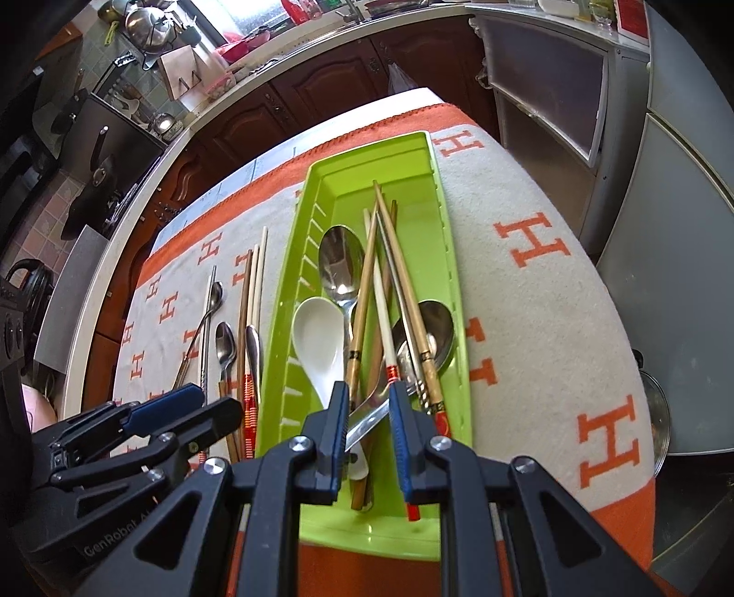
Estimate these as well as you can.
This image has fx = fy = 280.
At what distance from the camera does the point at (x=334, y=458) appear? 0.073 meters
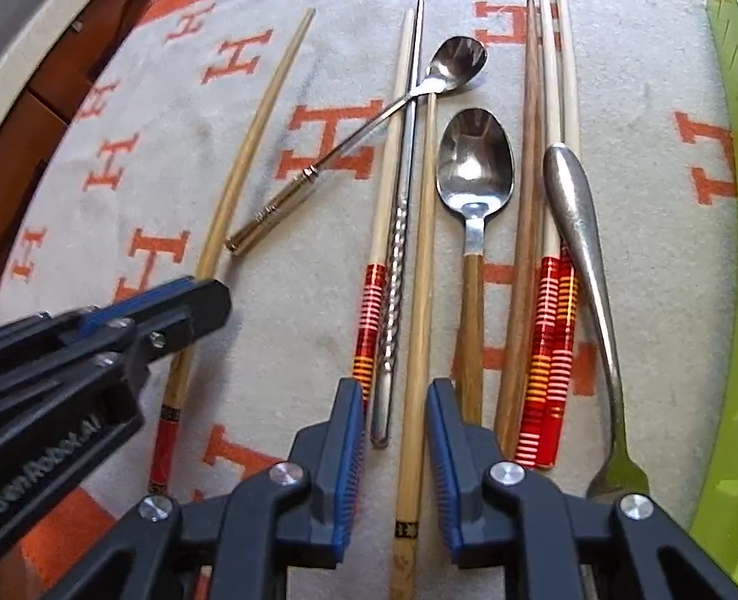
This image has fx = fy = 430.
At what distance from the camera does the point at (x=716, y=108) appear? 0.125 meters
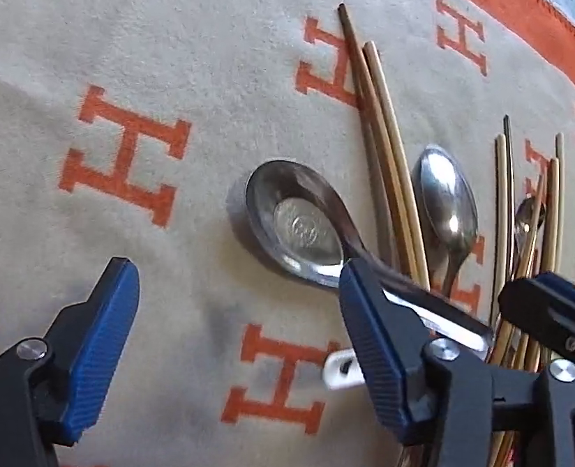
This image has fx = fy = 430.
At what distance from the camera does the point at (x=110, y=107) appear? 0.154 meters
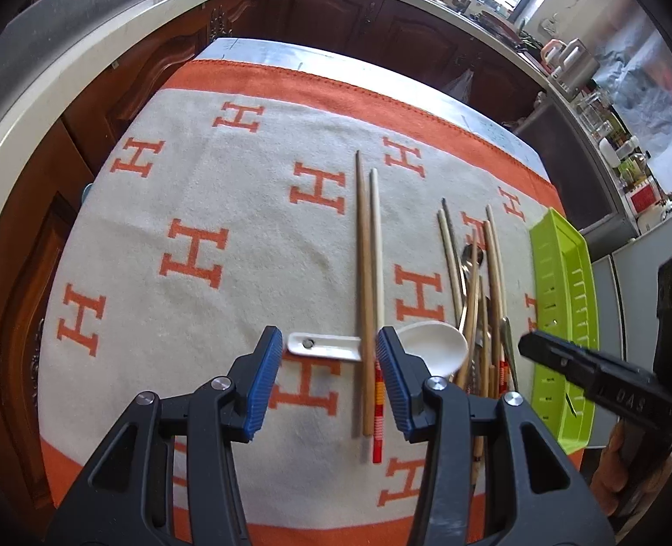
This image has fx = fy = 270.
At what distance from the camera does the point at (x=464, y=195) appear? 0.265 meters
